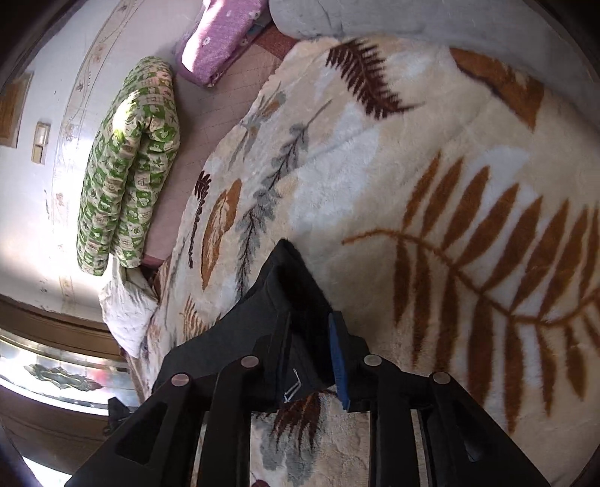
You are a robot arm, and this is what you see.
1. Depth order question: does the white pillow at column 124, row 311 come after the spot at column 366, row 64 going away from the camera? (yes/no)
Yes
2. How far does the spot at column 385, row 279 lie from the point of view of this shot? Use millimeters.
It's 123 millimeters away.
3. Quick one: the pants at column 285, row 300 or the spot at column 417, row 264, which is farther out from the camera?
The pants at column 285, row 300, it's more distant.
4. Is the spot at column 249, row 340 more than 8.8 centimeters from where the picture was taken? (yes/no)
Yes
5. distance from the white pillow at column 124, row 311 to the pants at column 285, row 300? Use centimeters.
Just about 70.5 centimeters.
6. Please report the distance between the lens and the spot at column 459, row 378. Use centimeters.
Around 7.7 centimeters.
